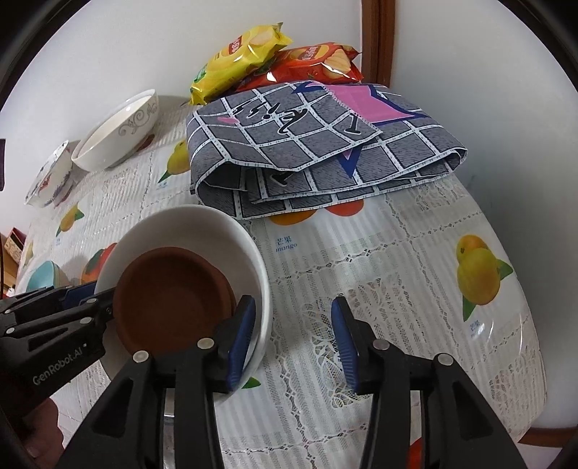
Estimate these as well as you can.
camera depth of the spot at pixel (355, 101):
0.202 meters
range to the spot at pixel (207, 289):
0.118 meters
larger camera distance the spot at pixel (293, 423) or the spot at pixel (443, 285):
the spot at pixel (443, 285)
the spot at pixel (307, 296) distance to camera:
0.152 meters
the spot at pixel (311, 182) or the spot at pixel (212, 80) farther away:
the spot at pixel (212, 80)
dist the spot at pixel (307, 296) to the spot at pixel (207, 289):
0.069 meters
